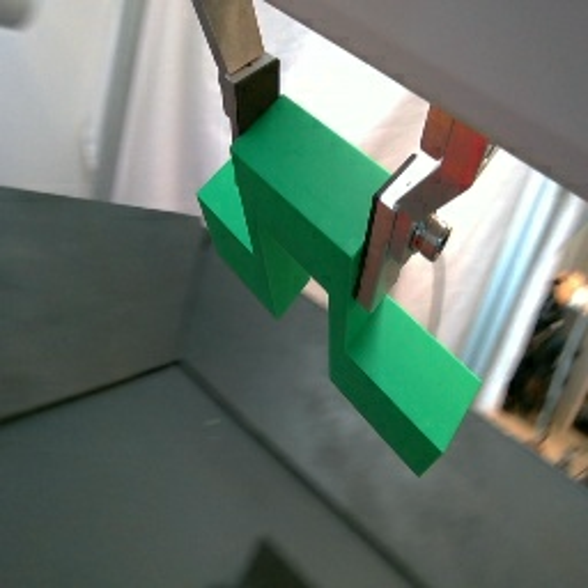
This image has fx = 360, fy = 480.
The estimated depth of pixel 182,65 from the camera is 33.2 inches.
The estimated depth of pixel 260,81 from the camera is 5.2 inches.
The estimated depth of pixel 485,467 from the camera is 19.2 inches.
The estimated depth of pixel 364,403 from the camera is 6.5 inches.
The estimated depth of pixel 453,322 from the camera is 23.6 inches.
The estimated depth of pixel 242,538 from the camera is 15.6 inches.
